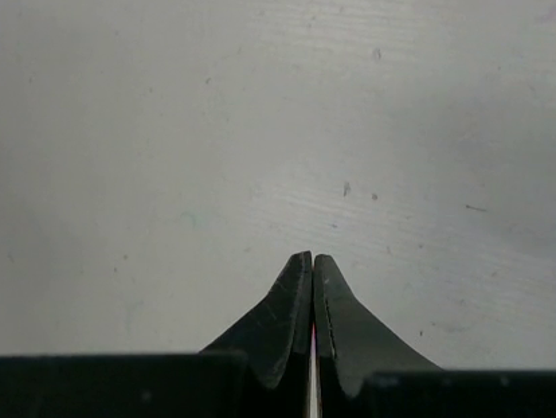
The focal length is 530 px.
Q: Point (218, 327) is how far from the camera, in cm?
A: 32.0
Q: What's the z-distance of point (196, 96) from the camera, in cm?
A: 30.1
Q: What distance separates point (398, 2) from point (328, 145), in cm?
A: 7.3
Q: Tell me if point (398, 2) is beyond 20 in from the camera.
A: no
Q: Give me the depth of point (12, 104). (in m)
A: 0.397
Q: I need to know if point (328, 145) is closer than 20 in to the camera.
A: yes
